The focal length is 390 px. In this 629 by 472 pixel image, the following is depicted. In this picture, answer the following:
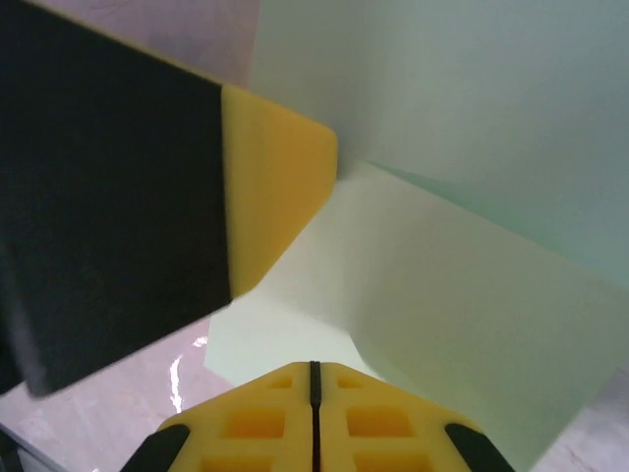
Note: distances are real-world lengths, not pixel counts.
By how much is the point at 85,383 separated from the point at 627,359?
0.216 metres

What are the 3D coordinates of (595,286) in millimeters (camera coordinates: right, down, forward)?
(57, 10, 76)

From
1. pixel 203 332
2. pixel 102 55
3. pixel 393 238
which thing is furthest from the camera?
pixel 203 332

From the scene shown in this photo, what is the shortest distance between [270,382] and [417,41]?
0.075 metres

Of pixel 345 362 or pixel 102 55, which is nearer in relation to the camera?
pixel 102 55

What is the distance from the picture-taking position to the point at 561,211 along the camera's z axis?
75 mm

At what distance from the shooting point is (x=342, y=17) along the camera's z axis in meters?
0.082

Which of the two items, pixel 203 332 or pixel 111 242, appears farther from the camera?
pixel 203 332

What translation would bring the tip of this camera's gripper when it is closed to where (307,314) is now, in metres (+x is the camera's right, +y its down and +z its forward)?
(-0.002, -0.013, 0.019)

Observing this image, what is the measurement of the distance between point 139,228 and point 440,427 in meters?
0.056

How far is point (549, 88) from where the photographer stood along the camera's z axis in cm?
7.0

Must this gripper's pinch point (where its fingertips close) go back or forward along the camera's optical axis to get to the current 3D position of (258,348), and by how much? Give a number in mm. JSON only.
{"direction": "forward", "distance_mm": 33}

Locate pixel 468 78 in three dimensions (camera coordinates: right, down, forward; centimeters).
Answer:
(3.1, -3.1, 7.5)

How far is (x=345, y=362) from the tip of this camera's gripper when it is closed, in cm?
2.1

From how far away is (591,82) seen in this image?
6.7 cm

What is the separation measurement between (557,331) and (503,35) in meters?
0.061

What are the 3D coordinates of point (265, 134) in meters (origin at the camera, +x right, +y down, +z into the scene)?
(-0.007, -0.016, 0.058)

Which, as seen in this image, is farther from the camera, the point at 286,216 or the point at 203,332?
the point at 203,332

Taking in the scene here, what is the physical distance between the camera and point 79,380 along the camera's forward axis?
6.0cm

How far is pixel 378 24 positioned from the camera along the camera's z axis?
0.261 feet

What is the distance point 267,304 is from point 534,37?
92 millimetres

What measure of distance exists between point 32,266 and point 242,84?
0.068m

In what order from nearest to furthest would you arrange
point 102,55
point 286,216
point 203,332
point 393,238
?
point 102,55
point 286,216
point 393,238
point 203,332

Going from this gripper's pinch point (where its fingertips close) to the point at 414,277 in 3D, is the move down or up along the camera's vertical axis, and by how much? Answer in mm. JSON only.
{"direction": "up", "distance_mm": 25}

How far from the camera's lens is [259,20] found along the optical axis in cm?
9.1

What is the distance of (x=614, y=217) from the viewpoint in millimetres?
71

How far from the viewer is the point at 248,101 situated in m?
0.055
